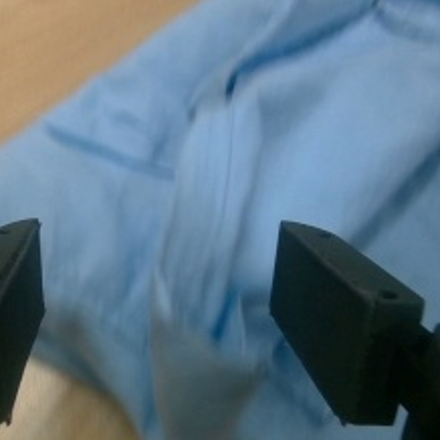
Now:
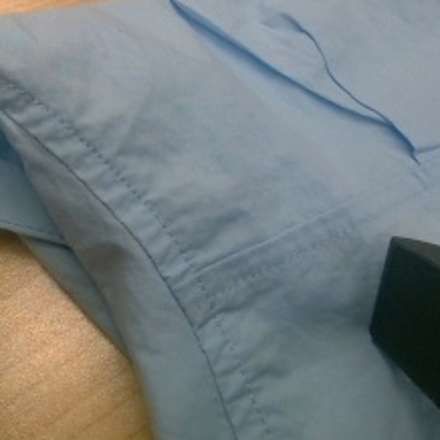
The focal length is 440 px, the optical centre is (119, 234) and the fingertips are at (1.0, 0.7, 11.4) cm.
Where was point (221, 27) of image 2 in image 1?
[81, 134]
